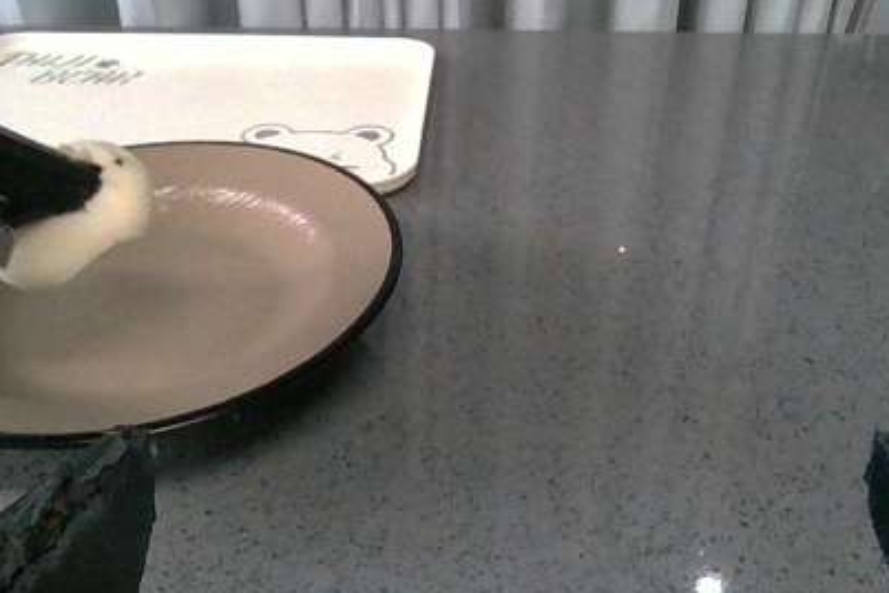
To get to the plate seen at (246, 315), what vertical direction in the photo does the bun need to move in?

Down

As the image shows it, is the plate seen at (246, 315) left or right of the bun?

Right

